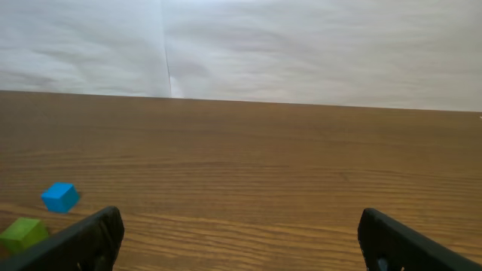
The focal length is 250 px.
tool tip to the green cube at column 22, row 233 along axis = 0.102 metres
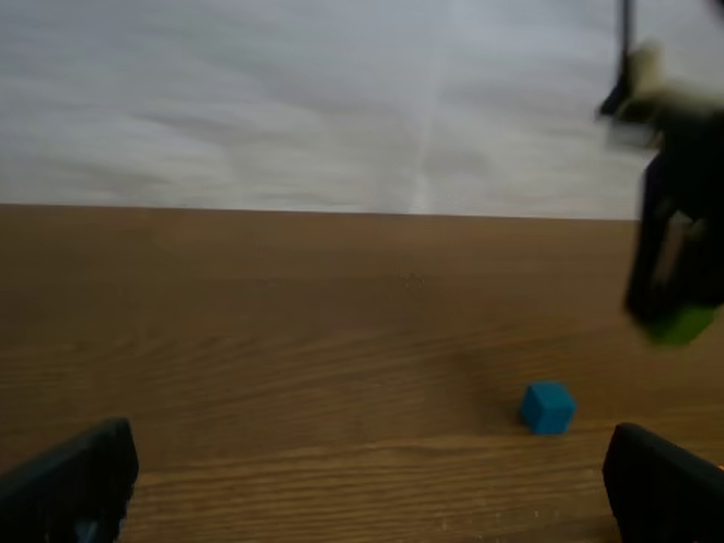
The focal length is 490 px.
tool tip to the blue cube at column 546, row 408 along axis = 0.202 metres
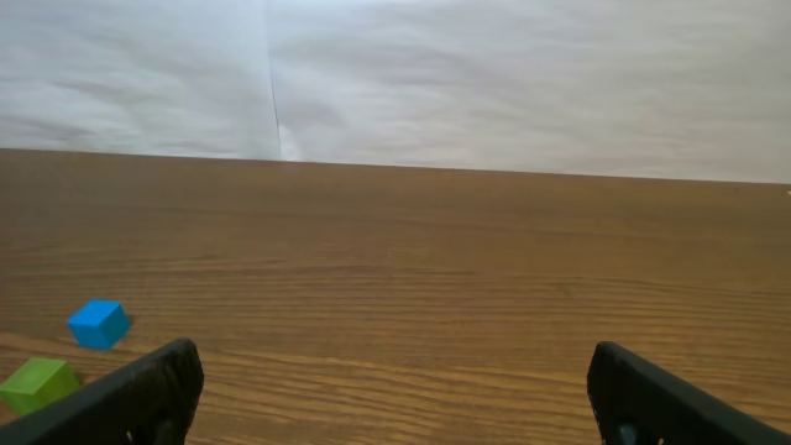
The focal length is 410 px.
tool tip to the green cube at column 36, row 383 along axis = 0.102 metres
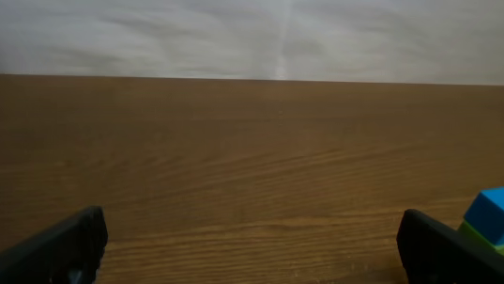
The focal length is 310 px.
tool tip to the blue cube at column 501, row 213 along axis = 0.138 metres
